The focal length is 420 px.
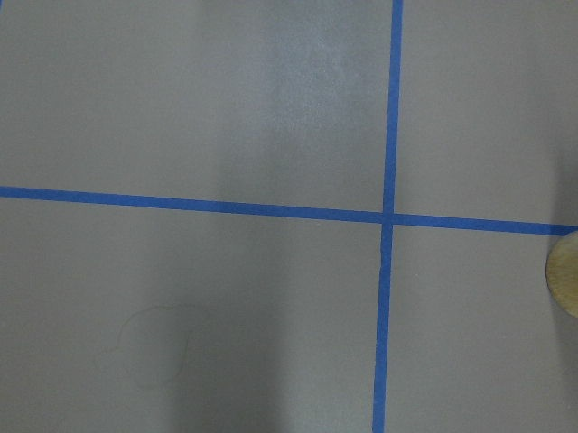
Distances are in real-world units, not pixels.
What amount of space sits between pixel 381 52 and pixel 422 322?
0.25 m

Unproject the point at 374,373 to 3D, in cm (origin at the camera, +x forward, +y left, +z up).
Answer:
(35.8, -7.2, -13.6)

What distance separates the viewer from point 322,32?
403 mm

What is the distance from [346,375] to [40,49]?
423 millimetres

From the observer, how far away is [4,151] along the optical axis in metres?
0.39

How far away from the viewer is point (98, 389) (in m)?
0.36

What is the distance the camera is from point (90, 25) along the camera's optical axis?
410 mm

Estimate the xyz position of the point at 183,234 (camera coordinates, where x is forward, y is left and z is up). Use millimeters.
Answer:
(379, 96, -18)

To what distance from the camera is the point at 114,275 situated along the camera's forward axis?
375 millimetres

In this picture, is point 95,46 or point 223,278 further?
point 95,46

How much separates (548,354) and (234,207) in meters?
0.30

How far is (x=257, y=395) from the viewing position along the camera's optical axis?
357 millimetres

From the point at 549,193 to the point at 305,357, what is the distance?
26.4 cm

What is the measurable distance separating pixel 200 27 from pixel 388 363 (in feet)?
1.18

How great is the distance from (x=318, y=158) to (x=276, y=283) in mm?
121

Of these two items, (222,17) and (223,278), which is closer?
(223,278)

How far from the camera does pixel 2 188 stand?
38.8 centimetres

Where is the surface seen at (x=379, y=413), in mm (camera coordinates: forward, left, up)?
(353, -76, -168)

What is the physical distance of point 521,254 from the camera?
1.212 ft

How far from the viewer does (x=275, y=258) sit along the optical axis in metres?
0.37
